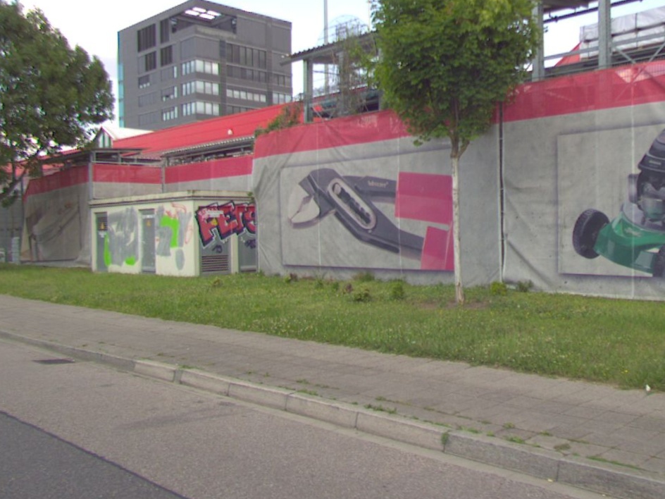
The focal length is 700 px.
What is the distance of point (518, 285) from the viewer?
44.3ft

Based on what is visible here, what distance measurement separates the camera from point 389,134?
52.6 feet

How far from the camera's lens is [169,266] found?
24.0m

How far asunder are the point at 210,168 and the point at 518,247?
667 inches

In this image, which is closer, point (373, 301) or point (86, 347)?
point (86, 347)

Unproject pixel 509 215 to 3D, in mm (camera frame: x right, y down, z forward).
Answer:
(3540, -658, 13666)

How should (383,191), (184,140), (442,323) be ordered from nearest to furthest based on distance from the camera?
(442,323)
(383,191)
(184,140)

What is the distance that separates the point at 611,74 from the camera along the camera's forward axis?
11.9 meters

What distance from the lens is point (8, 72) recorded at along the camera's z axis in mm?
25218

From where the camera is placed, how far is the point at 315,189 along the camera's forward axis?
18.0 meters

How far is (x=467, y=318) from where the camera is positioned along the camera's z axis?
1052cm

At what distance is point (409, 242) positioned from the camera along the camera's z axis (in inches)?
618

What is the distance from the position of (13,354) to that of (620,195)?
1029 centimetres

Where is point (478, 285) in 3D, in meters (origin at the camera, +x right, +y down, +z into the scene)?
(3.02, 0.71, 14.20)

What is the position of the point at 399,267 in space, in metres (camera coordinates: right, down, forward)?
(1.54, 0.39, 15.98)

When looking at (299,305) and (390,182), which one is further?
(390,182)

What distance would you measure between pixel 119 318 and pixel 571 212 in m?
8.94

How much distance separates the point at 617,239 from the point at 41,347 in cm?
968

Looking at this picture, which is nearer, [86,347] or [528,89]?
[86,347]

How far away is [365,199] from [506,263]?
4280mm

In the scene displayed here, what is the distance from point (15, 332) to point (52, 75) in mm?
15660

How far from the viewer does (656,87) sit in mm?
11287

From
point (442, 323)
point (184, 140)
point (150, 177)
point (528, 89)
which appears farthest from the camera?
point (184, 140)
